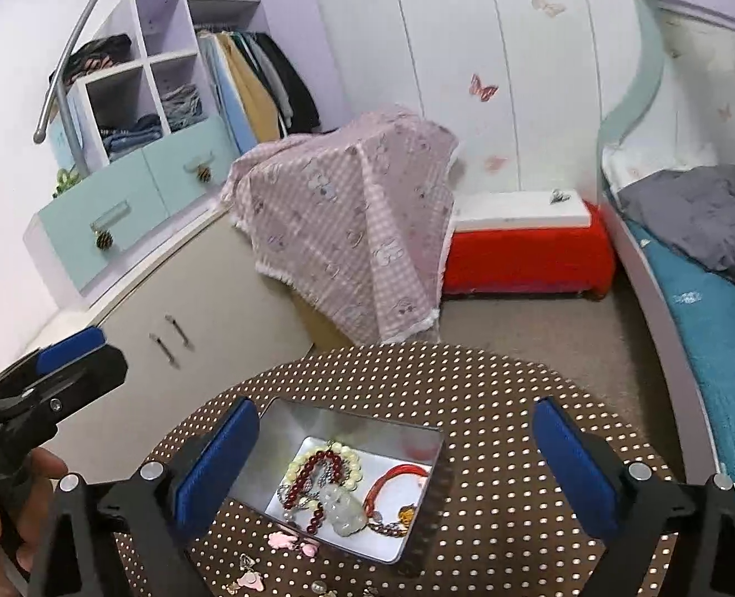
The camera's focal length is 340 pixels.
z offset the surface at (163, 227) from the surface at (316, 422): 61.4 cm.
camera-to-surface at (220, 321) distance: 97.3 cm.
the surface at (459, 128) depth value: 133.8 cm.
